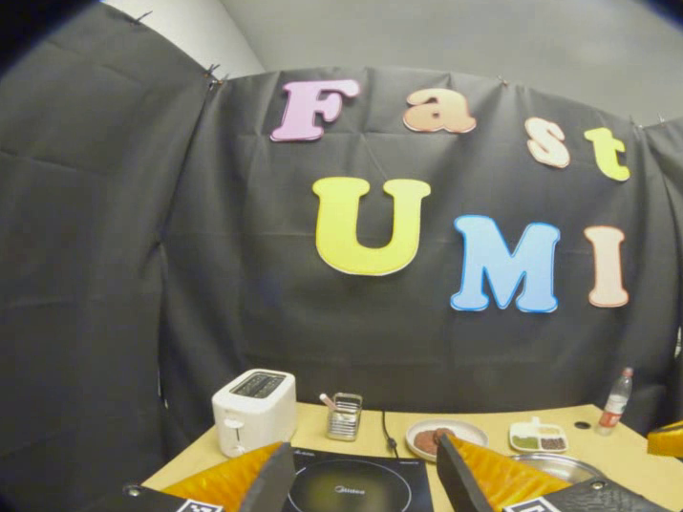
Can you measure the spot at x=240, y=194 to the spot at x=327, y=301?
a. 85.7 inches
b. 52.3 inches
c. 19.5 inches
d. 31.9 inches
c. 19.5 inches
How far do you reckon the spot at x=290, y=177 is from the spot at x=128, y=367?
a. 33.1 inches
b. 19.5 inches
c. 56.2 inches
a. 33.1 inches
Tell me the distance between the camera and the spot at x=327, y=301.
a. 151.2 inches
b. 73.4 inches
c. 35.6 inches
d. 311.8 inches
c. 35.6 inches
